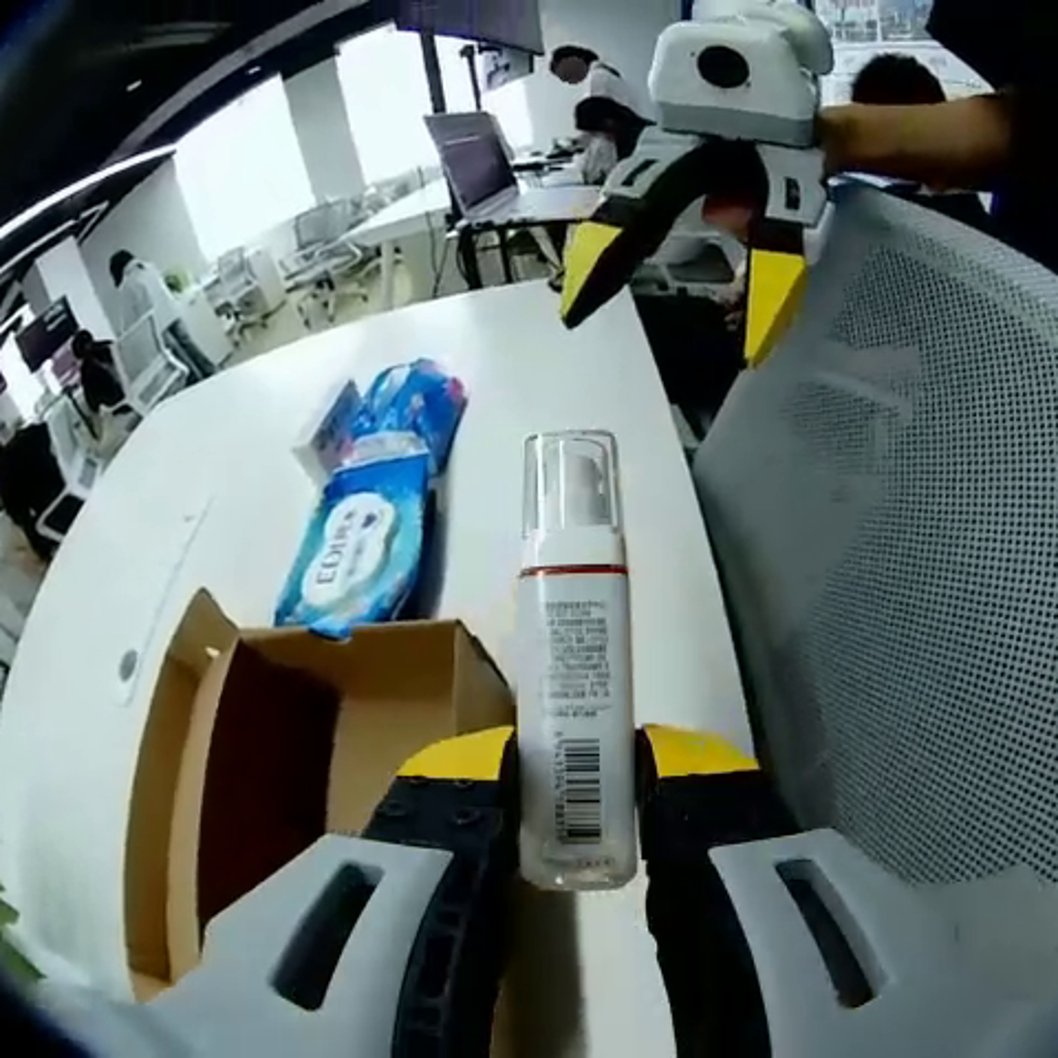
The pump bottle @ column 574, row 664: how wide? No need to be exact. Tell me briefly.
About 28 mm across.
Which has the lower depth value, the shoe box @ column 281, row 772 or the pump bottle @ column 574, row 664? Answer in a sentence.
I'd say the pump bottle.
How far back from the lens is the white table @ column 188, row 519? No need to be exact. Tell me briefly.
About 446 mm from the camera.
